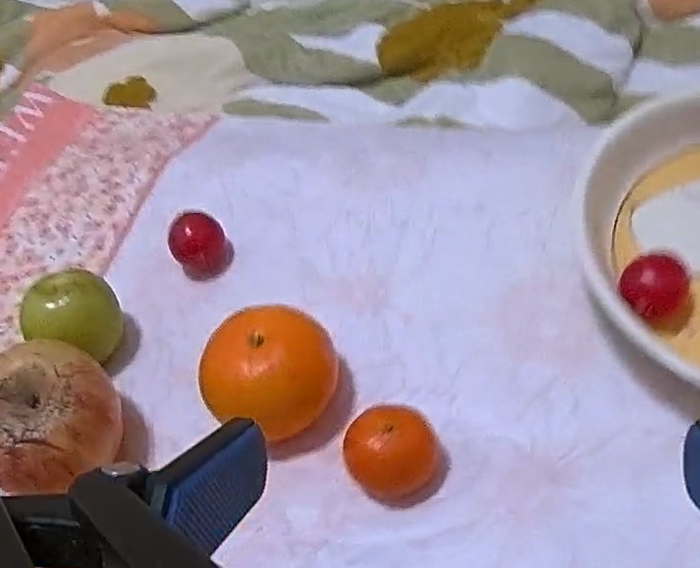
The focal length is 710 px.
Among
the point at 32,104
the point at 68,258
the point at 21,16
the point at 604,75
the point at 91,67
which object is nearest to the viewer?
the point at 68,258

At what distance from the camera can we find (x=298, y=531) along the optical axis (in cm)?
27.7

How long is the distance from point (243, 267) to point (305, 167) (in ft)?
0.250

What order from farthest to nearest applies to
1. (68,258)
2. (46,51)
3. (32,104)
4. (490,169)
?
(46,51) > (32,104) > (68,258) > (490,169)

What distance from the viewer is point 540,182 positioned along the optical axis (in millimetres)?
366

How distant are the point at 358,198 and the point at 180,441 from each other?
0.525 feet

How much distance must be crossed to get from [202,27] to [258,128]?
0.561m

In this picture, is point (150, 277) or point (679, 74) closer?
point (150, 277)

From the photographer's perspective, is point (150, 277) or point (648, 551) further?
point (150, 277)

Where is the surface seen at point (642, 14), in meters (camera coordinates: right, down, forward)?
(0.327, -0.310, 0.736)

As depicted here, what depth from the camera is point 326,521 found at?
0.277 metres

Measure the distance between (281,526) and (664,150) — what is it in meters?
0.262

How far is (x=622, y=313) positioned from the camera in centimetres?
26.6

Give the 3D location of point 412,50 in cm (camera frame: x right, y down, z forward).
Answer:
(6.5, -25.6, 76.5)

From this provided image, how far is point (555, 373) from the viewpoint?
0.295 m

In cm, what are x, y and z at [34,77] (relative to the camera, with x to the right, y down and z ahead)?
(-44.1, -27.2, 89.5)

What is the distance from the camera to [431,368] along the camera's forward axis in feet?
1.021

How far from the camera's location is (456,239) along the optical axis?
35.4 cm

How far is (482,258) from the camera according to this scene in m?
0.343

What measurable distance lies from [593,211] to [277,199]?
0.176 metres

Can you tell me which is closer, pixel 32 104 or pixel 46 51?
pixel 32 104

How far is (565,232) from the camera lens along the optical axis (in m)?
0.341
